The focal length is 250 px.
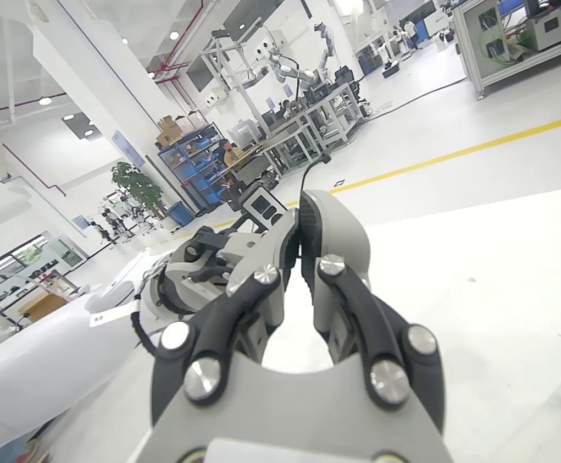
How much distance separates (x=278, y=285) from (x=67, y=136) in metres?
8.014

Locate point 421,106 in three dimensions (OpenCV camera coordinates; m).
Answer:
(2.009, -1.774, 3.154)

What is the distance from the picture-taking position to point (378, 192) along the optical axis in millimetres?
2096

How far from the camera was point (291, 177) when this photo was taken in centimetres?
402.1

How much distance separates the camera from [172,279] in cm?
21.8

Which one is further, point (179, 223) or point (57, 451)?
point (179, 223)

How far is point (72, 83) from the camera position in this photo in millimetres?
4174

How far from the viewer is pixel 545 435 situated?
21.0 centimetres

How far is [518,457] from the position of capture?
212 millimetres

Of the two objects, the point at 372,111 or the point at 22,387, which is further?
the point at 372,111

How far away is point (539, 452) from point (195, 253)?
12.84 inches

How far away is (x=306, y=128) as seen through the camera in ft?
12.843

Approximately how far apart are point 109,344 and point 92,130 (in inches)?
306.26

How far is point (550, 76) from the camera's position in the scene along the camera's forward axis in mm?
1861

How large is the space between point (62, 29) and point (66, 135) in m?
2.718

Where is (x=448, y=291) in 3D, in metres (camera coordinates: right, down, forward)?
(0.250, 0.088, 0.356)

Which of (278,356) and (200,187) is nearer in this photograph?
(278,356)
